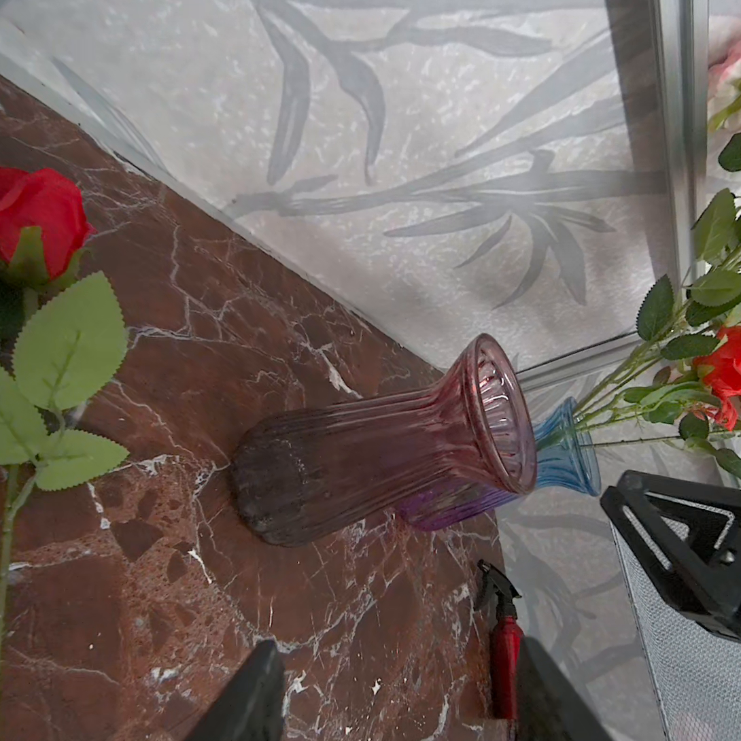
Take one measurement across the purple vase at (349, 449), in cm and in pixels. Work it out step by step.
Physical size ≈ 22.1 cm
Edges: (232, 477), (526, 408)
Size in pixels = sqrt((526 - 232)^2 + (477 - 408)^2) = 302 px
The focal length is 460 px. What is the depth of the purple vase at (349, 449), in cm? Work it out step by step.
Depth = focal length * physical size / size in pixels = 460 * 22.1 / 302 = 33.7 cm
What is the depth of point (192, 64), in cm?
33.9
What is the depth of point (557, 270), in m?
0.63
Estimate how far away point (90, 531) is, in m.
0.27
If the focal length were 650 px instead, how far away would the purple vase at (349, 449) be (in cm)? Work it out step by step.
Depth = focal length * physical size / size in pixels = 650 * 22.1 / 302 = 47.6 cm
